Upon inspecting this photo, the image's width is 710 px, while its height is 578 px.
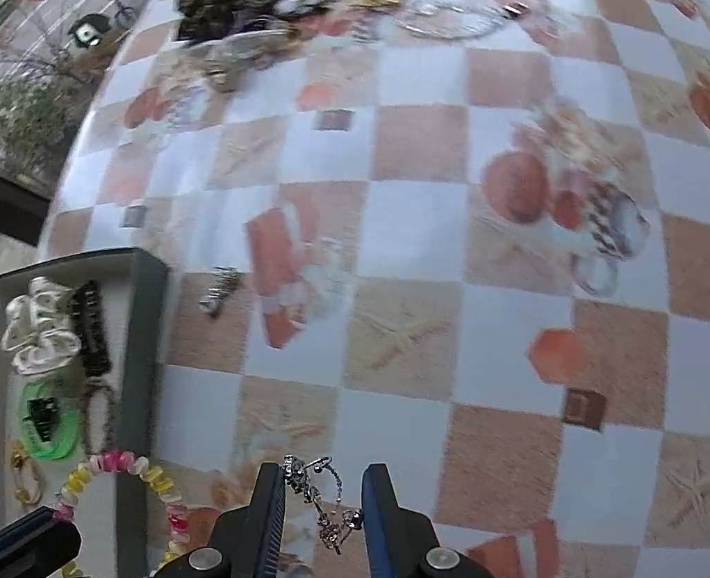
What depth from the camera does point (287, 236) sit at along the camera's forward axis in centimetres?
27.9

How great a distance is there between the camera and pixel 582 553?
6.97 inches

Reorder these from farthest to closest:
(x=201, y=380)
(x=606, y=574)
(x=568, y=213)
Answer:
(x=201, y=380)
(x=568, y=213)
(x=606, y=574)

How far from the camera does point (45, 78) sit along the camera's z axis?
2.636 meters

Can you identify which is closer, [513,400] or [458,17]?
[513,400]

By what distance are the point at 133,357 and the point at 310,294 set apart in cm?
12.5

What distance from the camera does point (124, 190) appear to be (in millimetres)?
337

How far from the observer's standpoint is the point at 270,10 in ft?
1.164

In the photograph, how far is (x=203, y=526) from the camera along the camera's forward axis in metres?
0.234

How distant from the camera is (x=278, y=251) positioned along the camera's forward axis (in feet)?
0.909

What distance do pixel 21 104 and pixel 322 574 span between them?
414.4 cm

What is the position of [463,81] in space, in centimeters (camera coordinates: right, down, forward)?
(8.1, -15.6, 28.4)

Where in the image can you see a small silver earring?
(319, 499)

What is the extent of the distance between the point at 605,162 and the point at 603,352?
0.415 ft

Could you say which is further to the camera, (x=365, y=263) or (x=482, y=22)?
(x=482, y=22)

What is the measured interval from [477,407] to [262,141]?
0.241 m

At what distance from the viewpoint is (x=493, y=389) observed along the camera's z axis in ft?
0.719

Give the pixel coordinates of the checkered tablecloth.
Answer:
[506, 314]

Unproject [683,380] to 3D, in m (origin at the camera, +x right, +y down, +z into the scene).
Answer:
(0.193, 0.041, 0.191)
